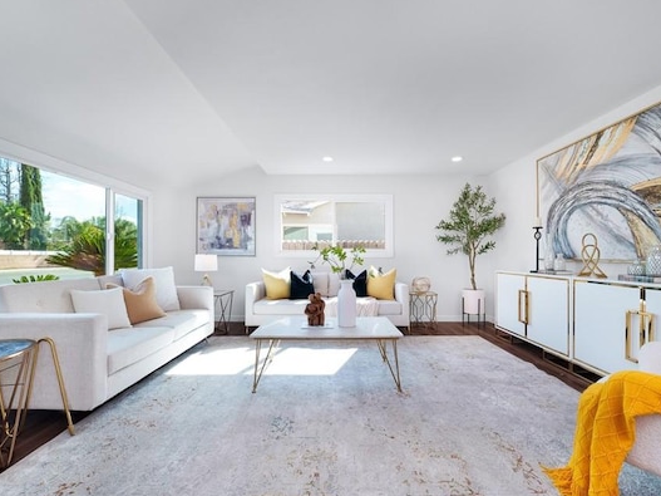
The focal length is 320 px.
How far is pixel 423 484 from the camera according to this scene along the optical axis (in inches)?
56.4

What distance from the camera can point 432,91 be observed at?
2537 mm

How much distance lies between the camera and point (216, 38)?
202 centimetres

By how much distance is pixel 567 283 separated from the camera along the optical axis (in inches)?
110

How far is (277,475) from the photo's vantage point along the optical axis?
151 cm

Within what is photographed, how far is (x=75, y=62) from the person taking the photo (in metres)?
2.25

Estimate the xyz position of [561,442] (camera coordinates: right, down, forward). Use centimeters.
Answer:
(129, 109, 172)

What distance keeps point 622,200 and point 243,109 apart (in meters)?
3.40

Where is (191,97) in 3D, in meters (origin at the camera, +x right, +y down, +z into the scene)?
(-1.30, -1.40, 3.01)

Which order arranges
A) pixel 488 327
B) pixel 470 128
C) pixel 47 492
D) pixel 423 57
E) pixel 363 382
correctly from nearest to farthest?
pixel 47 492
pixel 423 57
pixel 363 382
pixel 470 128
pixel 488 327

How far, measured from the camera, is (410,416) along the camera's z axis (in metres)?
2.05

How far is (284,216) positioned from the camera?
5.23 metres

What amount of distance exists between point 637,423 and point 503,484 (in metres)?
0.67

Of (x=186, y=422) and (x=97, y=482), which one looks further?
(x=186, y=422)

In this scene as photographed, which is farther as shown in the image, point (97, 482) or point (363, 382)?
point (363, 382)

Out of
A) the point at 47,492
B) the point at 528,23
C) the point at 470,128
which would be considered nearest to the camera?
the point at 47,492

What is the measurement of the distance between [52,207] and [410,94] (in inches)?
138

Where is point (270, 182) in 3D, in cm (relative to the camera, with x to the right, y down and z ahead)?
(-97, -106, 519)

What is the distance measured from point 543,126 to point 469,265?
2436 mm

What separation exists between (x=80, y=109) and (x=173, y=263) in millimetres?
2844

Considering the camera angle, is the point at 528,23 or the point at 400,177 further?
the point at 400,177

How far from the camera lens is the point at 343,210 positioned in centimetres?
520

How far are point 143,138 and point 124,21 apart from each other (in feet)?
5.42
